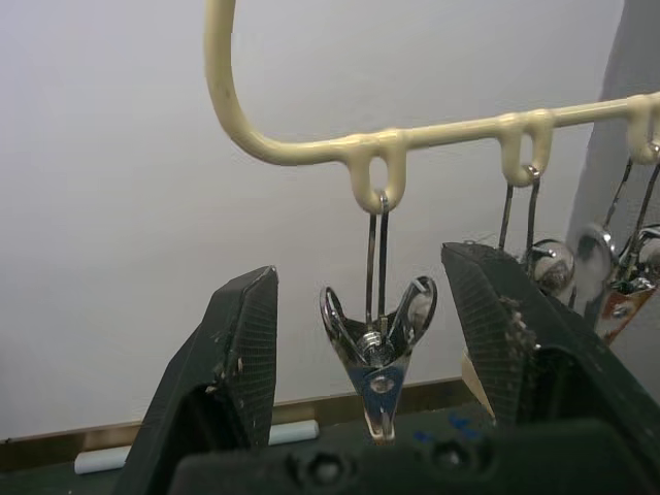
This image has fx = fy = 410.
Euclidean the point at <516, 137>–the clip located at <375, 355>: 0.093 m
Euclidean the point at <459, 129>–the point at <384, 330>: 0.070 m
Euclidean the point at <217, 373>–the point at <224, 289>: 0.029 m
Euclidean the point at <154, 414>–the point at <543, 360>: 0.062 m
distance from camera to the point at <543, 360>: 0.064 m
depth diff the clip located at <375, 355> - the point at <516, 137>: -0.028 m
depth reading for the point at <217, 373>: 0.064 m
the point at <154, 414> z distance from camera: 0.065 m
